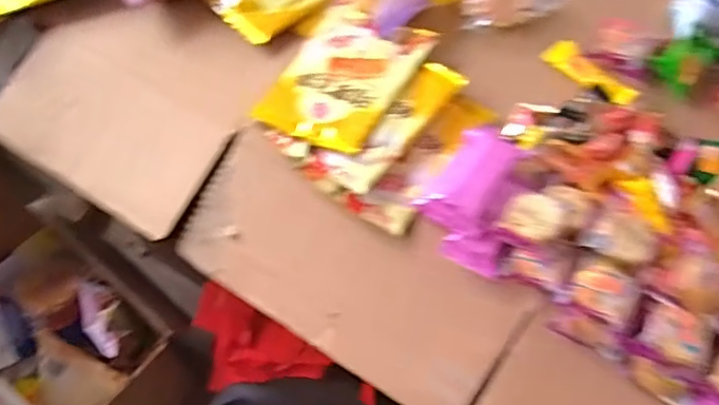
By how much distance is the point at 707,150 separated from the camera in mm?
547

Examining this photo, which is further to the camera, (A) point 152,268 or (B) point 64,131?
(A) point 152,268

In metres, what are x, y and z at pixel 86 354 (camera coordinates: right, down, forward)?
(-0.329, 0.183, 0.694)

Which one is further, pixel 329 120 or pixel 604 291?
pixel 329 120

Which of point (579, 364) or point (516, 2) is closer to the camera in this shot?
point (579, 364)

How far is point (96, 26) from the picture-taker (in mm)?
576

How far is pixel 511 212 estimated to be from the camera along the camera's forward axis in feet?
1.561

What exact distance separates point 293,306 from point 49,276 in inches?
15.72

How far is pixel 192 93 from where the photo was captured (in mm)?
549

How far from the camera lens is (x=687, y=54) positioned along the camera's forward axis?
1.907 ft

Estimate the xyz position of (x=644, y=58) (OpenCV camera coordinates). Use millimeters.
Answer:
(251, -126, 581)

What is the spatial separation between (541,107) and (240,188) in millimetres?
269

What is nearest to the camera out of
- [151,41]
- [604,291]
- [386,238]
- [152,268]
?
[604,291]

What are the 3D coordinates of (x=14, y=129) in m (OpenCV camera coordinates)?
(-0.319, -0.068, 0.540)

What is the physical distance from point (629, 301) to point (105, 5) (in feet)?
1.718

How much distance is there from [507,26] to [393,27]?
111 mm

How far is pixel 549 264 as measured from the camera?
472 millimetres

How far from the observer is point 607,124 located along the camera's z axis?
0.538 m

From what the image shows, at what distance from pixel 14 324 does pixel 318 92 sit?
48.0 cm

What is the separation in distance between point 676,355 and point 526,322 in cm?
10.0

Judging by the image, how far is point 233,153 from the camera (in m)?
0.523

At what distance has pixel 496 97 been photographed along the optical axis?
57.4 cm

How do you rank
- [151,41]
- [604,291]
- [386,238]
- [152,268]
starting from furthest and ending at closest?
[152,268]
[151,41]
[386,238]
[604,291]
